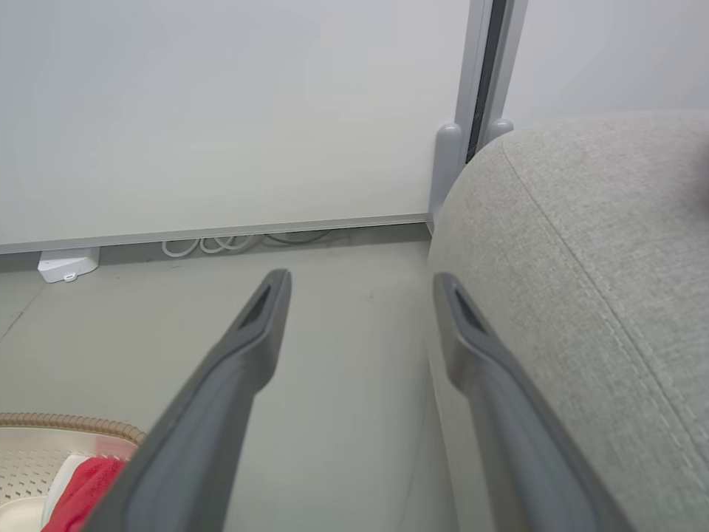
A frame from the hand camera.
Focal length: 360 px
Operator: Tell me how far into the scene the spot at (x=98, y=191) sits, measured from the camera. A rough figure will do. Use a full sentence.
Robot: The estimated depth of the spot at (x=98, y=191) from the camera is 57 centimetres.
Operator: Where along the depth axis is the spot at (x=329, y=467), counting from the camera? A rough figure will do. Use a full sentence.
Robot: The depth of the spot at (x=329, y=467) is 42 centimetres.
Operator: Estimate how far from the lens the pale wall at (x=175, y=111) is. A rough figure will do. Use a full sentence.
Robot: Seen from the camera, the pale wall at (x=175, y=111) lies at a depth of 50 centimetres.
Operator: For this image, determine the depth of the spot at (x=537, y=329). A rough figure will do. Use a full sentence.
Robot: The spot at (x=537, y=329) lies at roughly 18 centimetres from the camera.
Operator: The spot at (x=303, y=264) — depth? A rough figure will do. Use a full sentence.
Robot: Along the camera's viewing axis, the spot at (x=303, y=264) is 69 centimetres out.
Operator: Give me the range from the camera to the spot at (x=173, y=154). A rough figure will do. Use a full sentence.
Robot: The range from the camera to the spot at (x=173, y=154) is 54 centimetres.
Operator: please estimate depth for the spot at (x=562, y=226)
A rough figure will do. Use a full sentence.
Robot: The spot at (x=562, y=226) has a depth from the camera of 19 centimetres.
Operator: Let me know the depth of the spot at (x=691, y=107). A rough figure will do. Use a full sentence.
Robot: The camera is separated from the spot at (x=691, y=107) by 54 centimetres.
